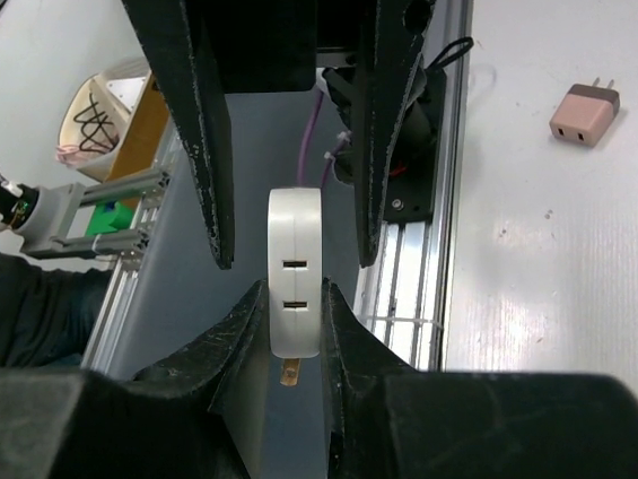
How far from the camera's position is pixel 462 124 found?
49.3cm

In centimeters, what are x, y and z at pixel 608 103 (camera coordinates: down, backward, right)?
(-11.9, -38.7, 25.3)

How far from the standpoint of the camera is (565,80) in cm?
44.6

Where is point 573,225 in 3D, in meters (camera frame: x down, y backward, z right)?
(-0.012, -0.387, 0.222)

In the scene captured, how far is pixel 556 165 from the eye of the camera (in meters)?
0.42

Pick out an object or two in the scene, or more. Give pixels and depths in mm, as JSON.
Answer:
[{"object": "white rounded plastic plug", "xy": [295, 269], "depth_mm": 137}]

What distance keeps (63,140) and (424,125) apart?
3.813 ft

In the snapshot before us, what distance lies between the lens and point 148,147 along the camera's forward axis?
1.13 metres

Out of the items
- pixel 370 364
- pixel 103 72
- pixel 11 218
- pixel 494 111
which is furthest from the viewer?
pixel 103 72

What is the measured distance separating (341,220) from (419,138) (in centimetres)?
13.0

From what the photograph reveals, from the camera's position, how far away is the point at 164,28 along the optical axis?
0.12 m

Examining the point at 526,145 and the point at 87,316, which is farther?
the point at 87,316

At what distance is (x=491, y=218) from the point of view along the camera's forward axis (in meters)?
0.43

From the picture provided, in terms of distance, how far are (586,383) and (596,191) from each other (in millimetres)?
419

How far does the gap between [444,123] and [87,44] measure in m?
2.26

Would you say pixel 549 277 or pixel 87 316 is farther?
pixel 87 316

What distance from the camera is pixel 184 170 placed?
0.78 meters

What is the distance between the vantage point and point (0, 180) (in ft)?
2.80
